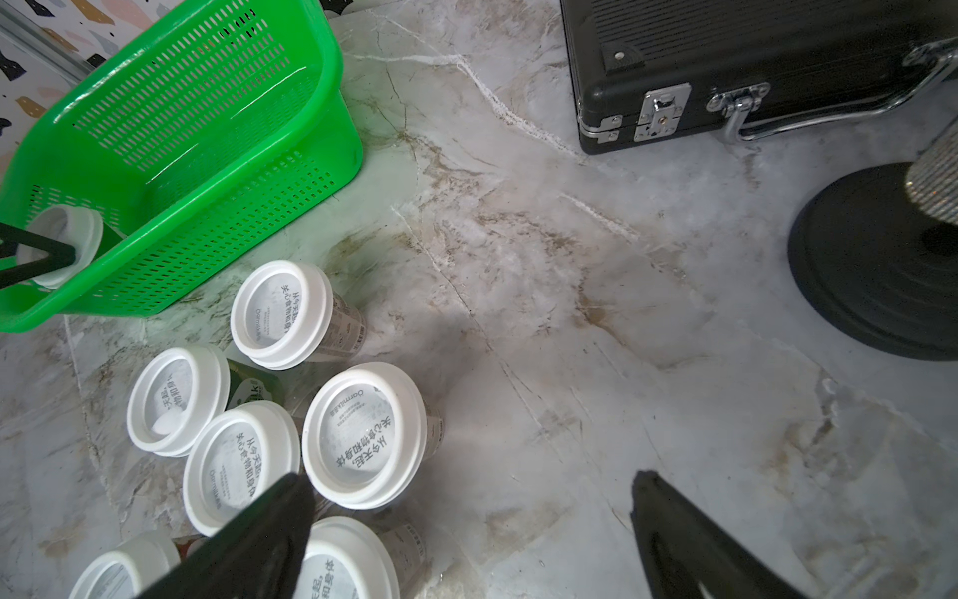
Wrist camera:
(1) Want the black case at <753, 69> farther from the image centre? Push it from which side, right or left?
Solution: left
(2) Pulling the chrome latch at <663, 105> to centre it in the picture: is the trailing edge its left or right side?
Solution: right
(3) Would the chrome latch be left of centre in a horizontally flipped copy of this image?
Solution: yes
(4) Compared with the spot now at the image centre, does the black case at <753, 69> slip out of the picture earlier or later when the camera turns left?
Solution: earlier
